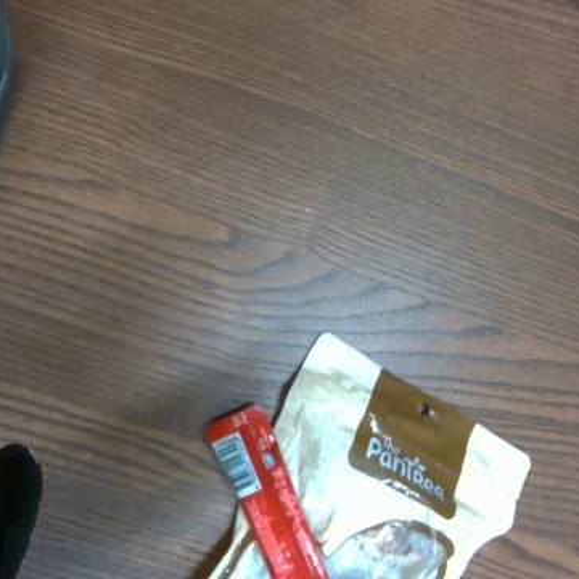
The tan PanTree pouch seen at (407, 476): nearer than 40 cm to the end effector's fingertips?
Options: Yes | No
Yes
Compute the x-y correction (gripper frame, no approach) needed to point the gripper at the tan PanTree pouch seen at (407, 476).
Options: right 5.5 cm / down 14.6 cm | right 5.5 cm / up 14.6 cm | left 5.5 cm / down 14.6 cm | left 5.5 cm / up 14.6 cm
right 5.5 cm / down 14.6 cm
